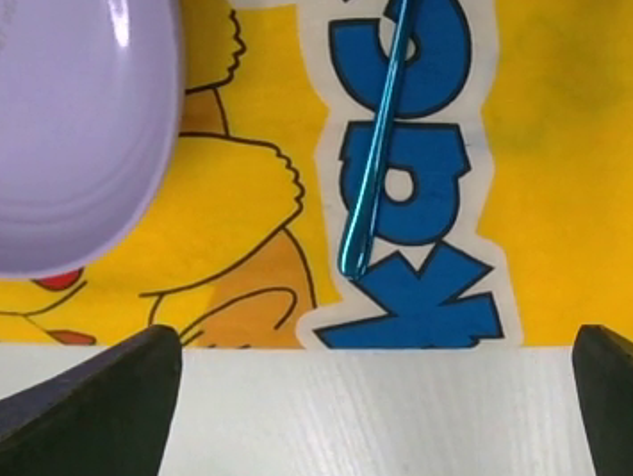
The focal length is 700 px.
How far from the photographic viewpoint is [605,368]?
0.124m

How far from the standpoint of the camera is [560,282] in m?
0.229

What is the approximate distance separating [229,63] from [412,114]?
0.063m

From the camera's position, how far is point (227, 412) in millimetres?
320

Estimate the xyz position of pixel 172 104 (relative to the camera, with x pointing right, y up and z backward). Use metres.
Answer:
(-0.043, 0.041, -0.218)

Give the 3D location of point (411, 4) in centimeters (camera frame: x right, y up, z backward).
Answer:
(2.8, 6.8, -20.0)

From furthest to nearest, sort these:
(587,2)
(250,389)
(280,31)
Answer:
(250,389) > (280,31) > (587,2)

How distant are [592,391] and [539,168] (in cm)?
9.6

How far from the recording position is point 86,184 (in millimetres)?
269

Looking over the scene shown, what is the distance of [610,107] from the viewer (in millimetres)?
195

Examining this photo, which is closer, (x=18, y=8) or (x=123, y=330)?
(x=18, y=8)

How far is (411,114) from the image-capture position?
0.218 metres

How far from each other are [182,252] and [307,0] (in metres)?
0.113

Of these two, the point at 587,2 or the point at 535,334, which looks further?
the point at 535,334

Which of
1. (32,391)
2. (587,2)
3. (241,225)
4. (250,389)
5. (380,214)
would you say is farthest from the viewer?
(250,389)

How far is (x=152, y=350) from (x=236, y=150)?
0.405 feet

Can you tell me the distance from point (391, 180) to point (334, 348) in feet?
0.258

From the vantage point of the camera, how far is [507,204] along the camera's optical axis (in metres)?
0.221

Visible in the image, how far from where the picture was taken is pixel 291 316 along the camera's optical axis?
278mm

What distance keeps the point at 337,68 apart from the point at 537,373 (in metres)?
0.131

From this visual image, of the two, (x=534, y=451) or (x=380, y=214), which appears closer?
(x=380, y=214)

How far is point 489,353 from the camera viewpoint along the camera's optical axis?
0.254 m

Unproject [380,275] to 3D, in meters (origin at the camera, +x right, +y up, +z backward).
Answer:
(0.024, -0.014, -0.253)
